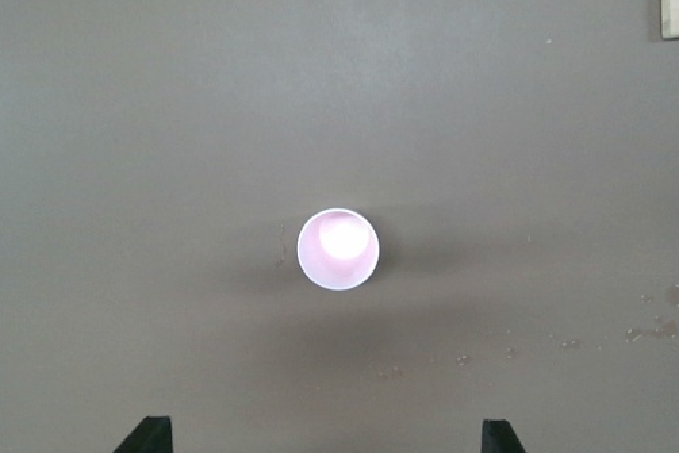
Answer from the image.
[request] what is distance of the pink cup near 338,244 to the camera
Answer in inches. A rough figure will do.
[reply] 22
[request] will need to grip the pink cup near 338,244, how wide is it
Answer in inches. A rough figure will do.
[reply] 3
